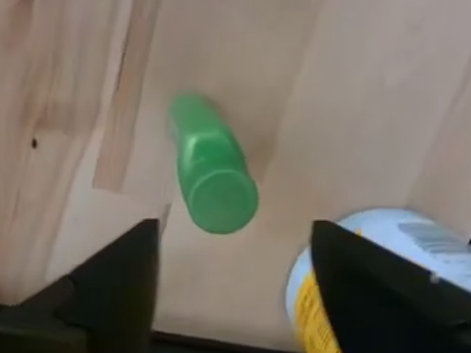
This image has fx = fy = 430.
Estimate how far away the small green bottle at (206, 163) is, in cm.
14.1
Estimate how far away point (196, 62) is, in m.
0.216
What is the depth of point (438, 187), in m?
0.256
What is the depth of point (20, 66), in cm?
20.7
